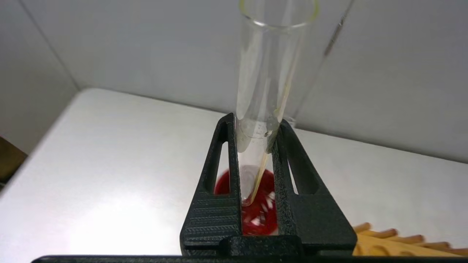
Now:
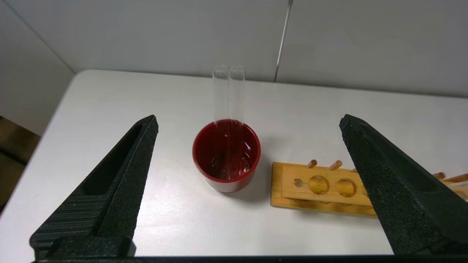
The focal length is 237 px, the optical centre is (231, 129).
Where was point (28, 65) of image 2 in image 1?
[27, 76]
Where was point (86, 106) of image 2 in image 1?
[85, 128]
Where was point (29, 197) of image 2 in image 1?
out of view
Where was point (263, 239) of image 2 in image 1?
out of view
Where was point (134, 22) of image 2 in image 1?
[156, 50]
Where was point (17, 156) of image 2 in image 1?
out of view
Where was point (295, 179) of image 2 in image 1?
hidden
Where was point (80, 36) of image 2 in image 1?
[94, 56]
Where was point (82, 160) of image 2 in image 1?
[73, 189]
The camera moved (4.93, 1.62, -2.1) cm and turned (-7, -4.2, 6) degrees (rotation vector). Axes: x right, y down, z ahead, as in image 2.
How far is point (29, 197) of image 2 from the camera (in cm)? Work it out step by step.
Same point in image 1: out of view, so can't triangulate
Depth ≈ 36.4 cm
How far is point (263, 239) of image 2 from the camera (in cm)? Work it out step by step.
Same point in image 1: out of view, so can't triangulate
Depth ≈ 32.4 cm
